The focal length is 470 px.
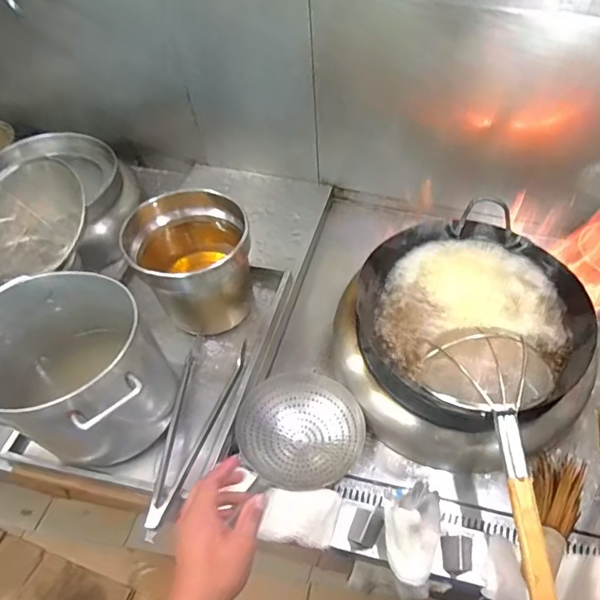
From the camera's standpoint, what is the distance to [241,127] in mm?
1402

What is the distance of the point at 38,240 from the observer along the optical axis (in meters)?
1.05

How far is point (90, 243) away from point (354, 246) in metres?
0.62

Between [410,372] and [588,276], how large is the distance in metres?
0.41

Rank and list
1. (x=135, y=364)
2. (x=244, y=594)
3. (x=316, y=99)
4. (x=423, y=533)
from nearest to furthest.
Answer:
(x=423, y=533)
(x=135, y=364)
(x=316, y=99)
(x=244, y=594)

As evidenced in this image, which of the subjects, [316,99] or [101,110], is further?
[101,110]

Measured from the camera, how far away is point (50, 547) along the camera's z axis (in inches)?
58.31

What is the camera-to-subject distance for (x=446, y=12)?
1076mm

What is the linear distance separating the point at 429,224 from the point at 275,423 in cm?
51.2

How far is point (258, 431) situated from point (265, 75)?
0.93 metres

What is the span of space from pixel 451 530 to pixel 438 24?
1.05 metres

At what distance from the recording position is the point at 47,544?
4.888ft

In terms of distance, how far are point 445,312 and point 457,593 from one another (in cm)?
93.3

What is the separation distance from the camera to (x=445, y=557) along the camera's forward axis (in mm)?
698

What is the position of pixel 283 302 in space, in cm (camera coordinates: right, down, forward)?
(-2.8, 1.3, 105.2)

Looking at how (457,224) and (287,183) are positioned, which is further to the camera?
(287,183)

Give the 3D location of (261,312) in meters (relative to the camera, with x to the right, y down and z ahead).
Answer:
(-0.078, 0.035, 1.057)

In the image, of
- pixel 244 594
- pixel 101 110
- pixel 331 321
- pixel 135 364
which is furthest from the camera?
pixel 101 110

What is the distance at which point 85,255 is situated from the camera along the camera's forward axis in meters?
1.19

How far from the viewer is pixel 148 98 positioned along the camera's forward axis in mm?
1422

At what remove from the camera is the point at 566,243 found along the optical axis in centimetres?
92.4

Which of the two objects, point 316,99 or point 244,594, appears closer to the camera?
point 316,99

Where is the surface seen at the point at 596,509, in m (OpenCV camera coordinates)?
(0.560, 0.393, 0.777)
